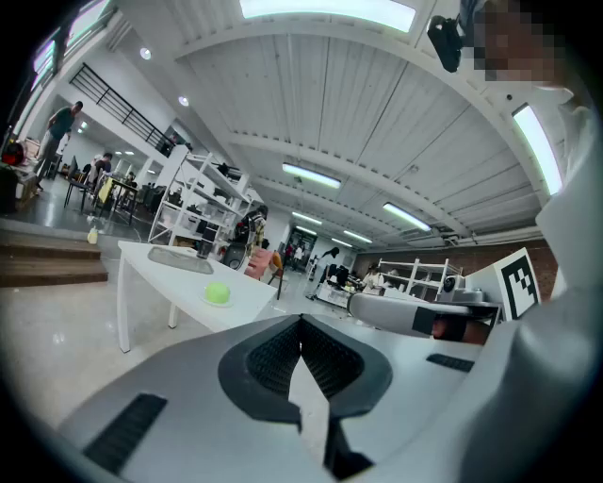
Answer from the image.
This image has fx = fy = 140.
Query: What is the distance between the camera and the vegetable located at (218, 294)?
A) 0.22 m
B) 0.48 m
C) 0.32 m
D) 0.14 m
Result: B
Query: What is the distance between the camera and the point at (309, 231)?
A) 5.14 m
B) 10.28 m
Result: A
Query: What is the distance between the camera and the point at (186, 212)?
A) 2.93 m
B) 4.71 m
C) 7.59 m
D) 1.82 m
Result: D
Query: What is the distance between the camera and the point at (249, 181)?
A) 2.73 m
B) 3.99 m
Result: B
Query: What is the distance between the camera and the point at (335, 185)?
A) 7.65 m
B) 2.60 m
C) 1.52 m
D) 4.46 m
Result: B
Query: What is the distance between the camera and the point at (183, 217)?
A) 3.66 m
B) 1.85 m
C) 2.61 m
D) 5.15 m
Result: B
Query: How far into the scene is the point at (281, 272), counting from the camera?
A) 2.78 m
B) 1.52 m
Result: A
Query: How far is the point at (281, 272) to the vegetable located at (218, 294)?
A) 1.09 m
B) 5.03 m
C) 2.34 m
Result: C
